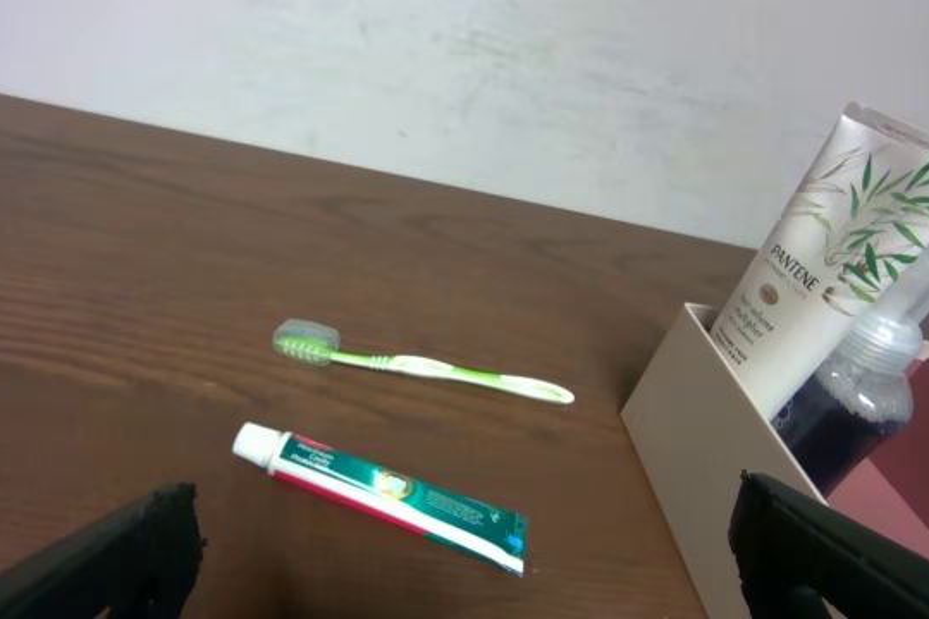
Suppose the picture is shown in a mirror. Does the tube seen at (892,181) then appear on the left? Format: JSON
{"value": "yes"}
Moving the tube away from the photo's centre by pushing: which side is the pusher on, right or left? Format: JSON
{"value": "left"}
